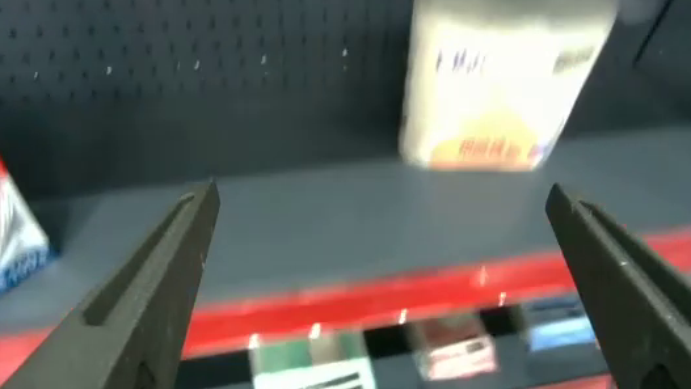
Determine whether the surface at (550, 41) is located at a distance greater than 200 mm from the camera. Write 1 for yes and 0 for no. Answer: 1
Guess how far the surface at (340, 233) is from the lens. Measure in millimetres. Answer: ~378 mm
How far does the camera sit from the surface at (547, 20)? Measure in millimetres. Answer: ~324 mm
Along the viewing direction, how far away is the surface at (555, 84)? Measure in millimetres. Answer: ~361 mm
Give me the direct distance from the surface at (547, 20) to the surface at (172, 130). Measure in millimetres. Answer: ~383 mm
Distance from the surface at (534, 9) to the surface at (555, 84)? Measure in millimetres. Answer: ~68 mm
camera to the surface at (534, 9) longer than camera to the surface at (370, 18)? Write 1 for yes and 0 for no. Answer: 0
Is the surface at (172, 130) more distant from the camera than 1000 mm? Write 1 for yes and 0 for no. Answer: 0
